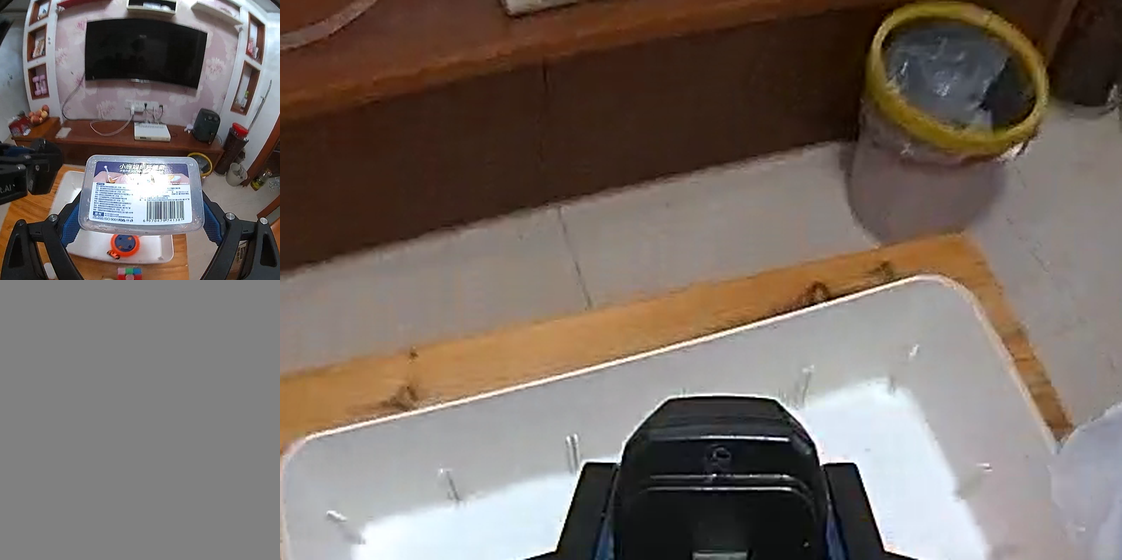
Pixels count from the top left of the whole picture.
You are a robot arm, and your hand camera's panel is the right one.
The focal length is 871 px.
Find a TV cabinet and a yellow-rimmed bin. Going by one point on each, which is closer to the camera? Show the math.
TV cabinet: pixel (460, 88), depth ≈ 103.6 cm
Yellow-rimmed bin: pixel (945, 115), depth ≈ 115.7 cm
Depths: 103.6 < 115.7
Closer to the camera: TV cabinet
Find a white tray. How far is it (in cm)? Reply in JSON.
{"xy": [375, 481], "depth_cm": 34.9}
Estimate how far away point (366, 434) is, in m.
0.32
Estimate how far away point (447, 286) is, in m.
1.23
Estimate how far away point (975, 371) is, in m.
0.39
